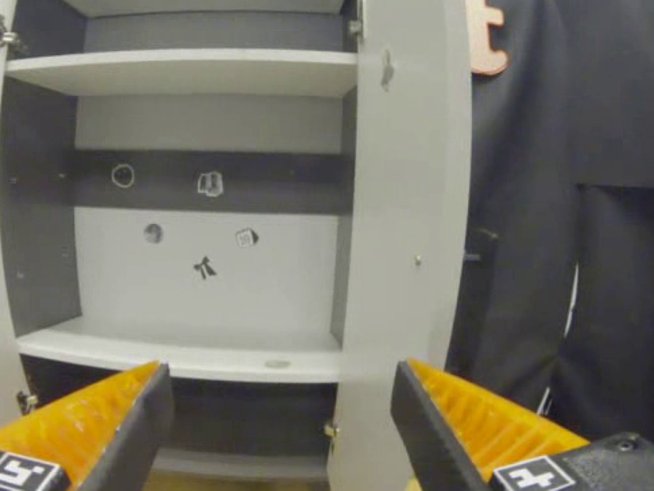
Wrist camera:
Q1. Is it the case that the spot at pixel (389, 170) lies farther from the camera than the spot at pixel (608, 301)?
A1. no

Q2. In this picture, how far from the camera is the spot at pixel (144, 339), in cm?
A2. ~74cm

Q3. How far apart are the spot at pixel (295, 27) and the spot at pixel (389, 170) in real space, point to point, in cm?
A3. ~53cm

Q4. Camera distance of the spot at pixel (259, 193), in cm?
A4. ~86cm

